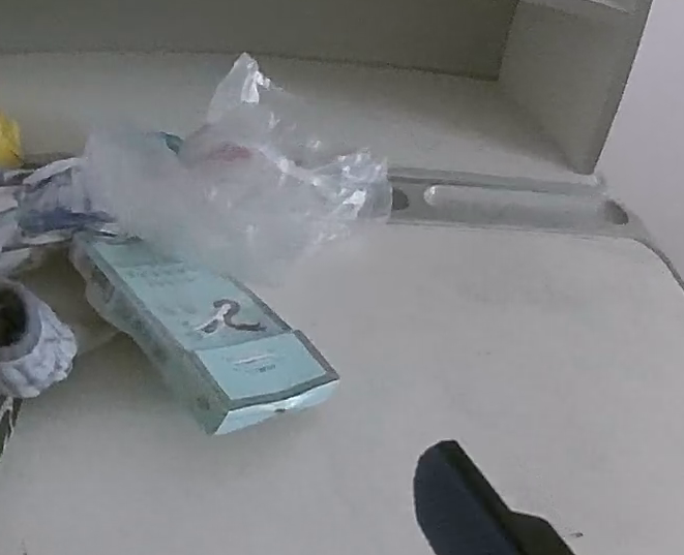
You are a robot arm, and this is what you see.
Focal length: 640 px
In this image, the point at (673, 470) is behind the point at (206, 446) by roughly 4.1cm.
Looking at the point at (238, 349) and the point at (124, 16), what sits nearer the lens is the point at (238, 349).
Of the point at (677, 463) and the point at (200, 21), the more distant from the viewpoint is the point at (200, 21).
The distance from the camera to the point at (160, 298) is 22.8cm.
The point at (206, 446) and the point at (200, 21) are 35.8cm apart.
